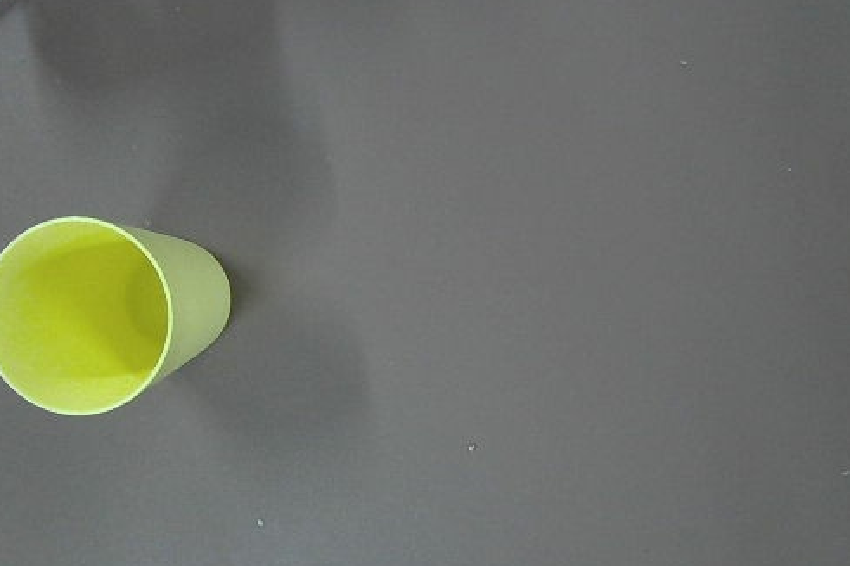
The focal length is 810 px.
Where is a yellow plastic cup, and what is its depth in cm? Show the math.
Position in the image: (82, 315)
Endpoints: (82, 416), (123, 228)
Size in the image = √((123 − 82)² + (416 − 228)²) = 192 px
Actual size ≈ 8.4 cm
Depth = focal length × actual size ÷ size in the image = 810 × 8.4 ÷ 192 = 35.4 cm
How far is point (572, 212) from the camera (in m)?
0.379
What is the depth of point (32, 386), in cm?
31.9
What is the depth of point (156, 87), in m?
0.388
